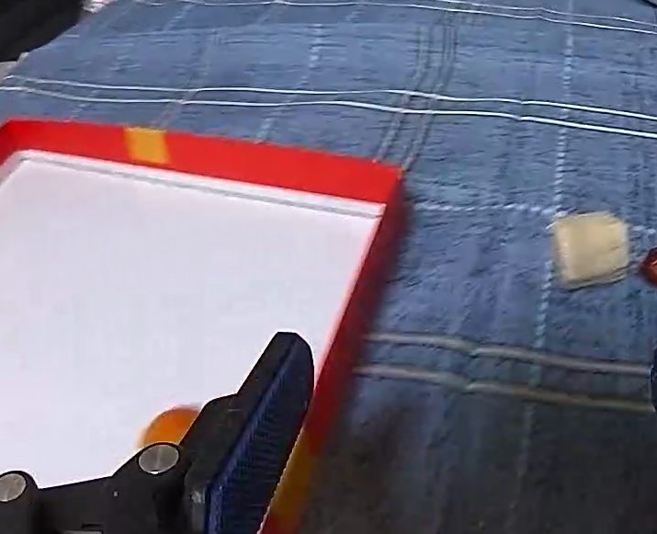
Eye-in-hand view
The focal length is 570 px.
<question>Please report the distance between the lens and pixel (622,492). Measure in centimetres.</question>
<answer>about 15cm</answer>
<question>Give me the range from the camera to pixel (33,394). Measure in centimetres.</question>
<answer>about 20cm</answer>
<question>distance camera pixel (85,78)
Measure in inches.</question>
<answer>about 15in</answer>
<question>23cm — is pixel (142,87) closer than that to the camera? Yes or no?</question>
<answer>no</answer>
